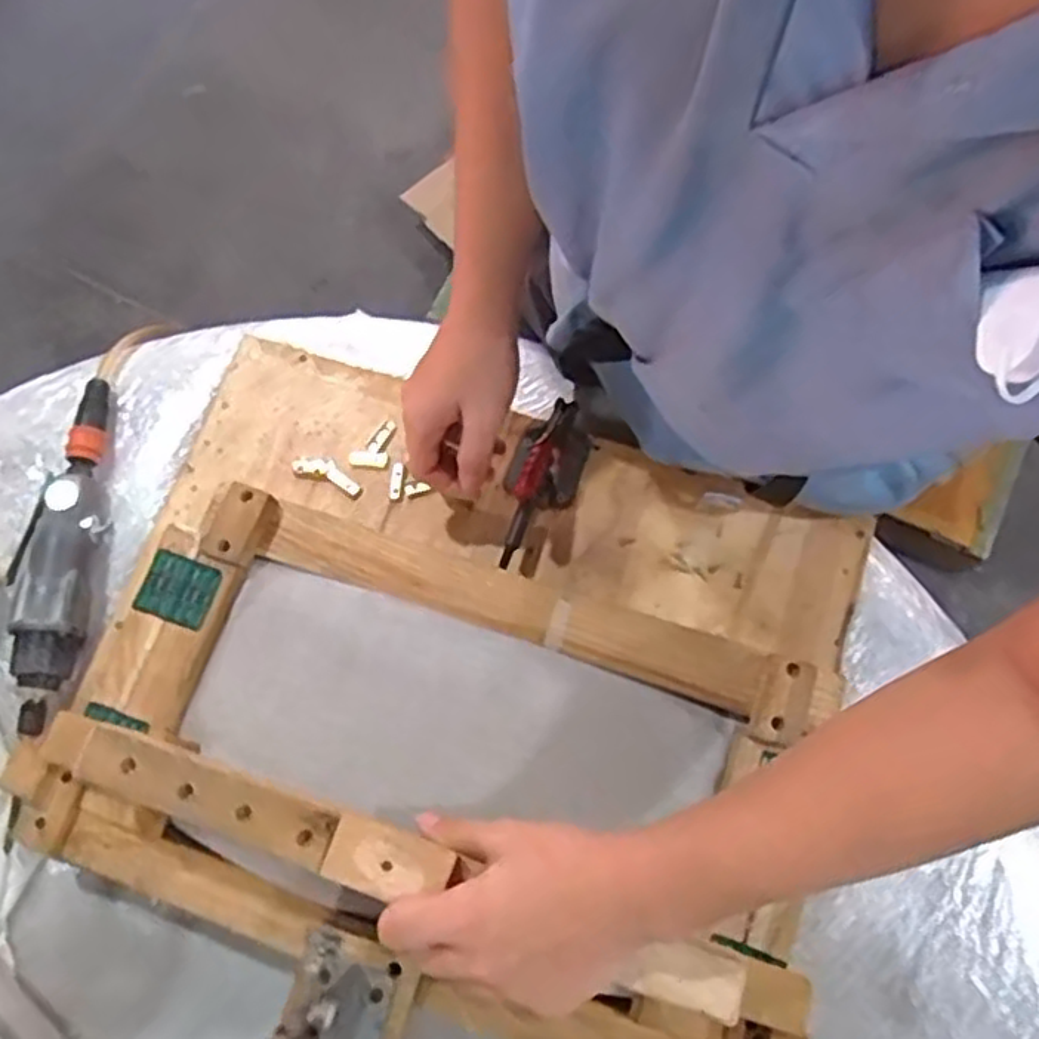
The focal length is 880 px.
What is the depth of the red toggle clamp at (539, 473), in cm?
65.3
